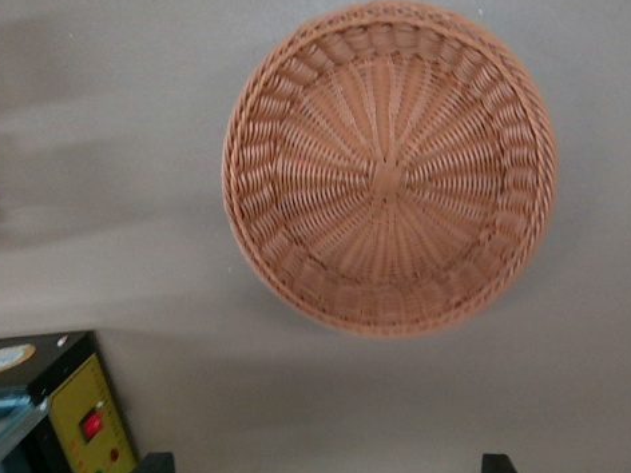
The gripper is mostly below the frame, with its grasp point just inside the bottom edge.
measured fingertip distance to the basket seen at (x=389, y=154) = 0.37 m
